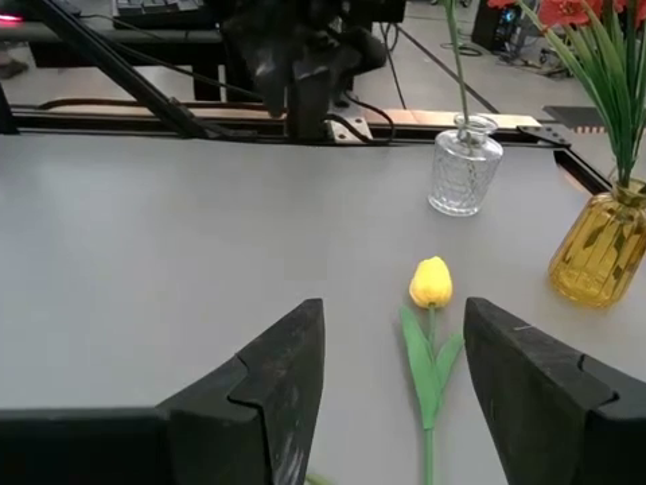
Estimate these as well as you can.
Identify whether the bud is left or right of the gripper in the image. That's right.
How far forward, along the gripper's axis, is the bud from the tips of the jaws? About 23.2 cm along the axis.
